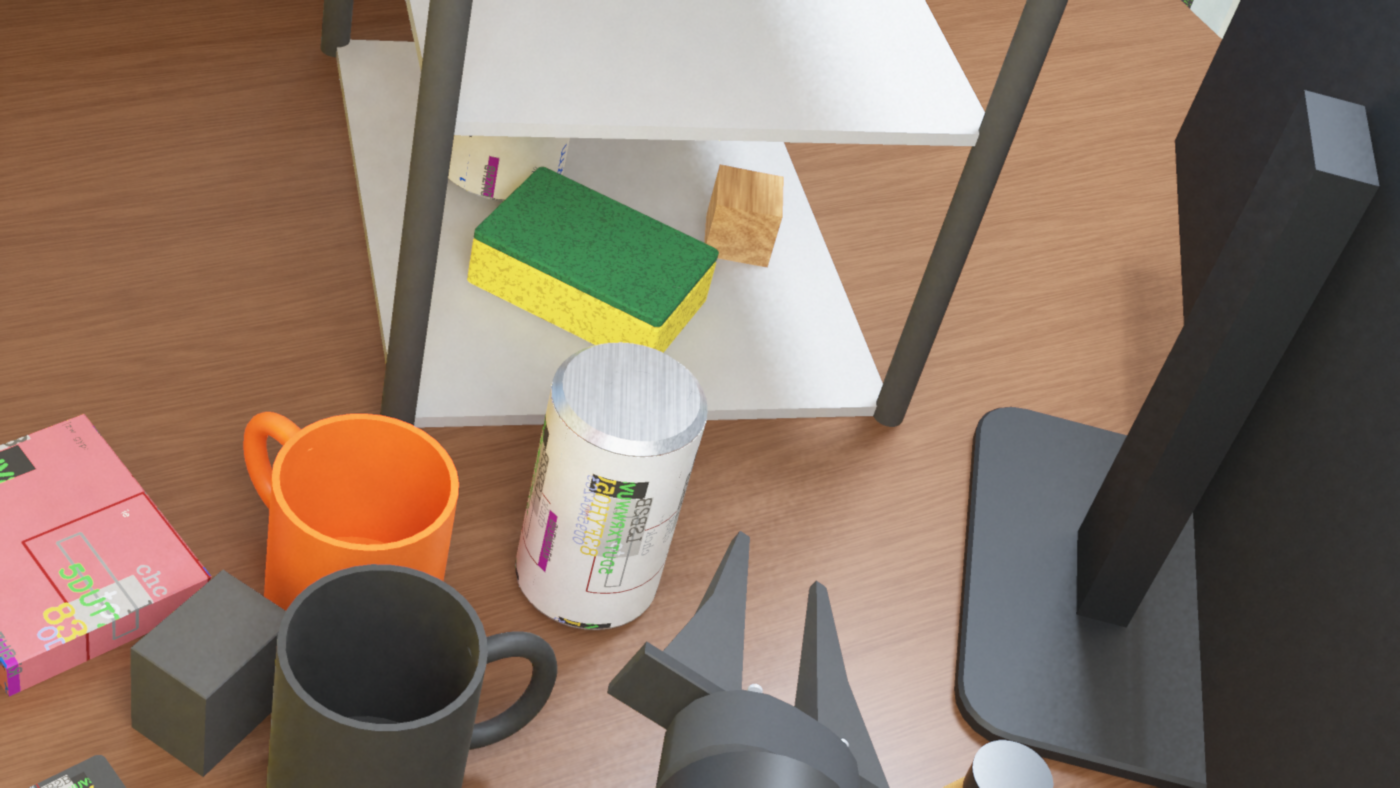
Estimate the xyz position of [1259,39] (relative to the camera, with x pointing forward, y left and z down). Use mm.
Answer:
(938, -279, -177)

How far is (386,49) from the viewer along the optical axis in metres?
1.111

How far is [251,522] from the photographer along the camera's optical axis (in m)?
0.846

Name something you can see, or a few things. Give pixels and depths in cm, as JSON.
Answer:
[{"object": "monitor", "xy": [1228, 450], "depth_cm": 81.5}, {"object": "sponge", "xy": [591, 263], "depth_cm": 95.4}]

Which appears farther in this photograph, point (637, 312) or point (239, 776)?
point (637, 312)

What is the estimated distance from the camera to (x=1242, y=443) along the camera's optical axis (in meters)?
0.799

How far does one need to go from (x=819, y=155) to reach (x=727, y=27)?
268mm

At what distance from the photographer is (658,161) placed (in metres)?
1.087

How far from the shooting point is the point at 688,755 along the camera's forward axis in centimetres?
56.5

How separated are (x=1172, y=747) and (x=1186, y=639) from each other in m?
0.068

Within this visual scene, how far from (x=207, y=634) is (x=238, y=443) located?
163 mm

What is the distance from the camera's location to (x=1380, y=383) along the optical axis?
663 mm

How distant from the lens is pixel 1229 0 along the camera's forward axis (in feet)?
7.004

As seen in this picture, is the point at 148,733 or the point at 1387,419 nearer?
the point at 1387,419

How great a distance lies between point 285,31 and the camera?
111.5cm

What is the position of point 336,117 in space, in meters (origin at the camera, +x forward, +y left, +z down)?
(1.067, 0.207, -0.157)

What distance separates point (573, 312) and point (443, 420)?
0.093 metres

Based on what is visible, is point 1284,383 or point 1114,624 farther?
point 1114,624
